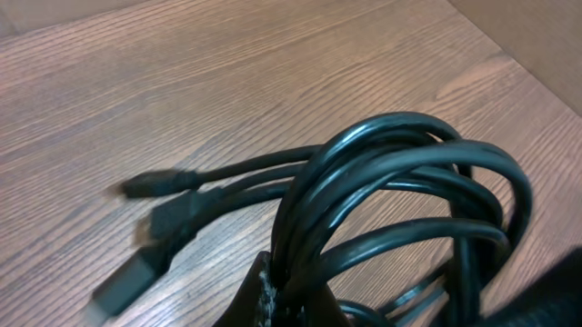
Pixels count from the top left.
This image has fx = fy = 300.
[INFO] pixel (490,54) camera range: 59 centimetres
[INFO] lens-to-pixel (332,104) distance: 44 centimetres
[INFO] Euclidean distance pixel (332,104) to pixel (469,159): 38 centimetres
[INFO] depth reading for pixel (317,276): 7 centimetres
